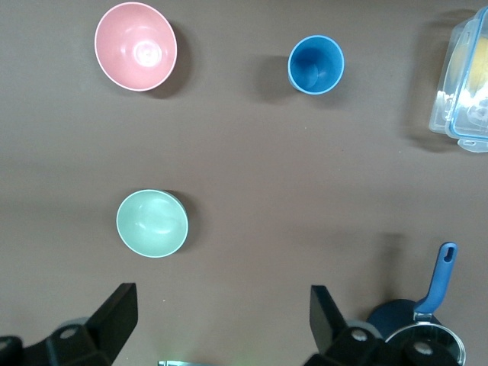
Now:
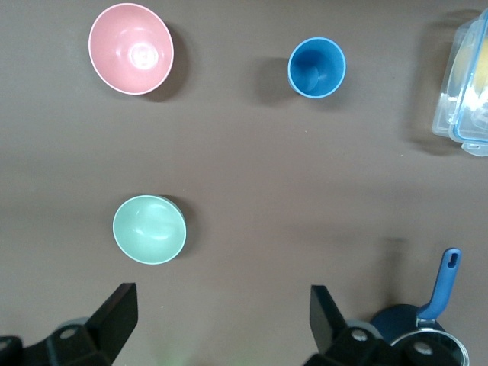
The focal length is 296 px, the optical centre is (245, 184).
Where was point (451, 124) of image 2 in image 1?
[447, 121]
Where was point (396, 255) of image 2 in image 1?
[394, 251]
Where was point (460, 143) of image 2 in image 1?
[456, 140]
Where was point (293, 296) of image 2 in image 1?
[293, 291]
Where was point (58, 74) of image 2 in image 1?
[64, 71]
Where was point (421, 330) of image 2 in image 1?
[418, 324]
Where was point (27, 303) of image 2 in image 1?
[32, 295]
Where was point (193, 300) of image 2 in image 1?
[194, 294]
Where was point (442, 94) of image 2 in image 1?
[439, 92]
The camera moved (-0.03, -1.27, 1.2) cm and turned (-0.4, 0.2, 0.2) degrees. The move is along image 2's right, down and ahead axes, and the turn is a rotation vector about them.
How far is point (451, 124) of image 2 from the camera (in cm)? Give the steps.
In image 1: (447, 121)
Lens distortion: small
Corrected for the turn = (447, 121) rotated by (0.4, -0.2, -0.2) degrees = (446, 118)
Shift in y = 118 - 124 = -6 px, too small to triangulate
Estimated depth ≈ 47.9 cm
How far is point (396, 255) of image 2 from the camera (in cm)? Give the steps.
In image 1: (394, 251)
Lens distortion: small
Corrected for the turn = (394, 251) rotated by (0.4, -0.2, -0.2) degrees = (393, 248)
Shift in y = 248 - 255 = -7 px, too small to triangulate
Estimated depth ≈ 60.4 cm
